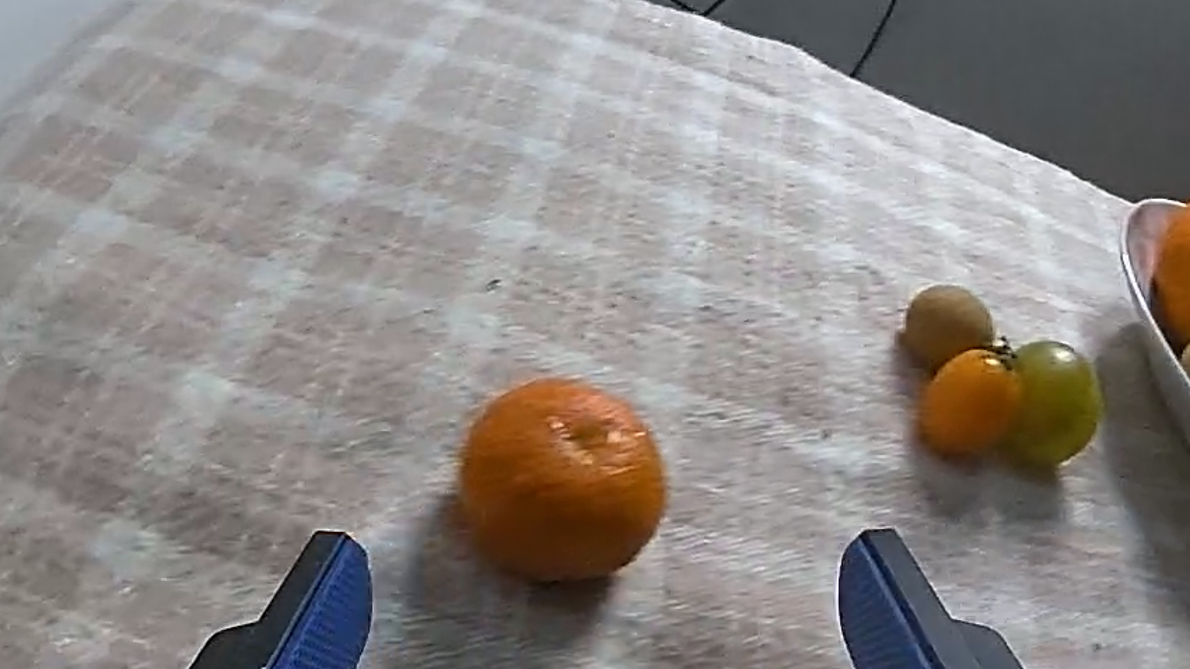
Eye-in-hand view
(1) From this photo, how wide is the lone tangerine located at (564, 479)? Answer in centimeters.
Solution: Somewhere near 3.9 centimeters.
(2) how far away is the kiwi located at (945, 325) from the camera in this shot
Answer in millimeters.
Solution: 232 millimeters or so.
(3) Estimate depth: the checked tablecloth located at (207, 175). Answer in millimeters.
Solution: 214 millimeters from the camera.
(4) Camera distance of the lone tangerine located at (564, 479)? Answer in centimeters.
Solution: The camera is 15.0 centimeters from the lone tangerine located at (564, 479).
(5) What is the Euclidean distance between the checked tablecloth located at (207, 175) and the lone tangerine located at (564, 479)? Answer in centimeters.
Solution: Roughly 13.7 centimeters in a straight line.
